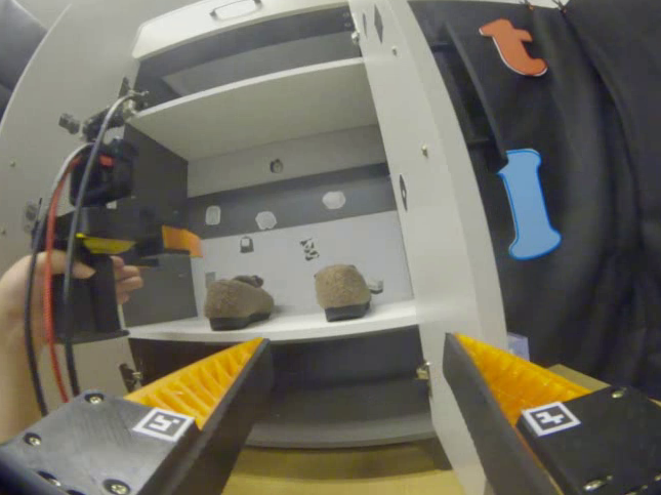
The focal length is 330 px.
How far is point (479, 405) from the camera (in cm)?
8.7
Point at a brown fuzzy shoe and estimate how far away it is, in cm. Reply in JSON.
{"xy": [340, 283], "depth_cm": 42.2}
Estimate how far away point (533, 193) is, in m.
0.76
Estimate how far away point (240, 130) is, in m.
0.68
